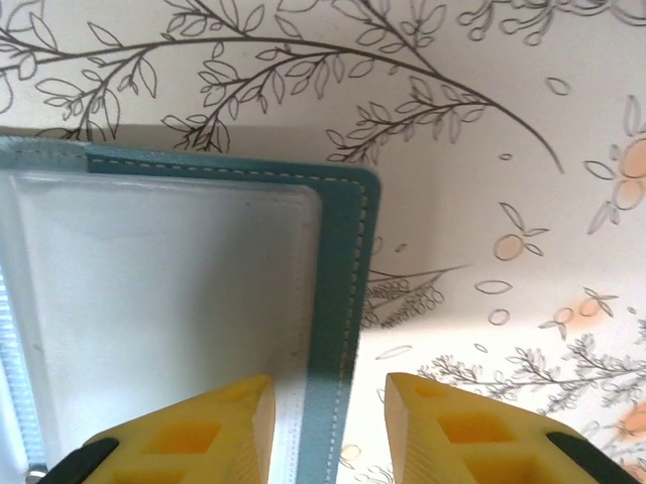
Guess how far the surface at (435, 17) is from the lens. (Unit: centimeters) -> Roughly 8.2 cm.
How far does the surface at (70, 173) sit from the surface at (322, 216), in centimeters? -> The distance is about 4.9 cm.
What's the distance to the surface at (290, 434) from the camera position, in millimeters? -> Approximately 105 mm.
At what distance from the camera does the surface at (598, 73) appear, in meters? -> The camera is 0.094 m from the surface at (598, 73).
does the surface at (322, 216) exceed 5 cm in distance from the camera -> Yes
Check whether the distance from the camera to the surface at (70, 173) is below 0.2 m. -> Yes
